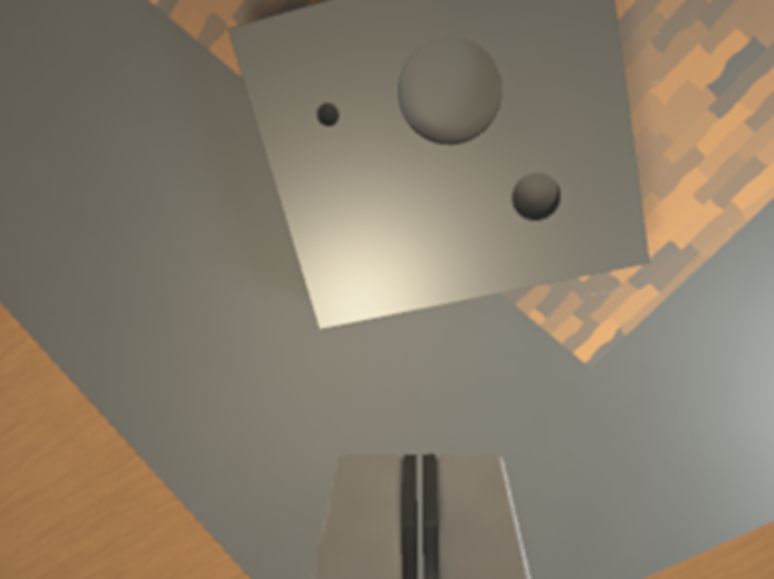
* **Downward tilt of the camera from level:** 70°
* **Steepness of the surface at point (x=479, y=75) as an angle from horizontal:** 0°
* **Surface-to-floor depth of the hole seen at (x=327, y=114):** 0.7 in
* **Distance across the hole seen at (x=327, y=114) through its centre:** 0.5 in
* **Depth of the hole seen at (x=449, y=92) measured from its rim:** 0.4 in
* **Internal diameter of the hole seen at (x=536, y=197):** 1.0 in
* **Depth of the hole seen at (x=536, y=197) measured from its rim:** 0.7 in
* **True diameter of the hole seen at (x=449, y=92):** 2.1 in
